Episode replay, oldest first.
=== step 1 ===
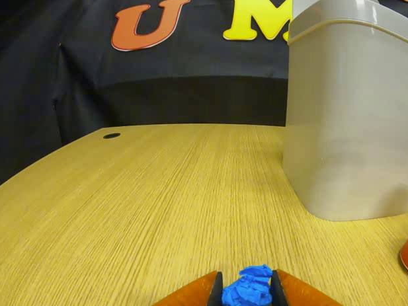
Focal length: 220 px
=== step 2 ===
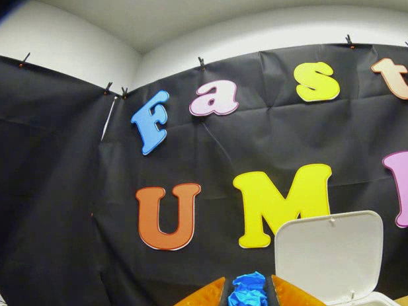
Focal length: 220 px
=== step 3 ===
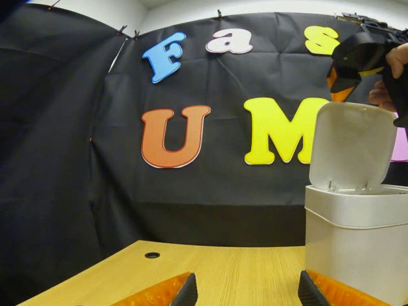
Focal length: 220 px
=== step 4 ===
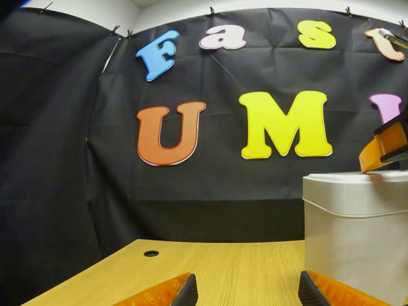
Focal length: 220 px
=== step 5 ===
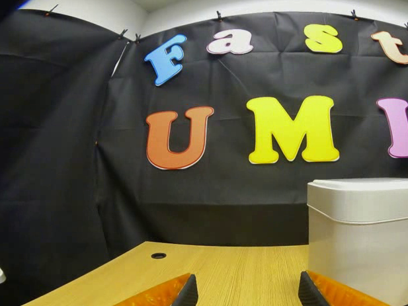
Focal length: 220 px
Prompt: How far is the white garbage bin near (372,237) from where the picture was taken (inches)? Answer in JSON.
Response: {"result_in": 6.4}

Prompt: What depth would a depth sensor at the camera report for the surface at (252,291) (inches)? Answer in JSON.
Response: {"result_in": 13.7}

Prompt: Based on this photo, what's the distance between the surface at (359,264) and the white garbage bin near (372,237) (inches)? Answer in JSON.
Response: {"result_in": 1.8}

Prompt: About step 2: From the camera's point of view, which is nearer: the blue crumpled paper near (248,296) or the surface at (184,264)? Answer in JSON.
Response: {"result": "blue crumpled paper near (248,296)"}

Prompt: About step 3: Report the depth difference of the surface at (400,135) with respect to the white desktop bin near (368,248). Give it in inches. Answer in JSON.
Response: {"result_in": 14.9}

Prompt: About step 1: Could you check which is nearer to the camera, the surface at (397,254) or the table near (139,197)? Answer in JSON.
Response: {"result": "surface at (397,254)"}

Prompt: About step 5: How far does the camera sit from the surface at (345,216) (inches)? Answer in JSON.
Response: {"result_in": 7.3}

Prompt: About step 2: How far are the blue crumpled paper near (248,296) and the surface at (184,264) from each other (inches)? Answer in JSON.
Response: {"result_in": 26.0}

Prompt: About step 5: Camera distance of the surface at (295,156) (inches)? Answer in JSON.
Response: {"result_in": 26.9}

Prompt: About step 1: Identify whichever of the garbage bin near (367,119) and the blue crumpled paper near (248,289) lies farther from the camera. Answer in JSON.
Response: {"result": "garbage bin"}

